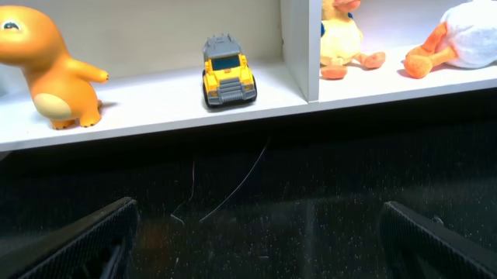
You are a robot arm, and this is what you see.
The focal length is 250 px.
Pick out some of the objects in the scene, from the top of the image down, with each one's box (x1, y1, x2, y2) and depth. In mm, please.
1. yellow duck plush toy: [320, 0, 385, 79]; 347 mm
2. white plush toy: [404, 0, 497, 78]; 288 mm
3. orange dinosaur figurine: [0, 5, 109, 129]; 284 mm
4. yellow toy truck: [203, 35, 257, 108]; 281 mm

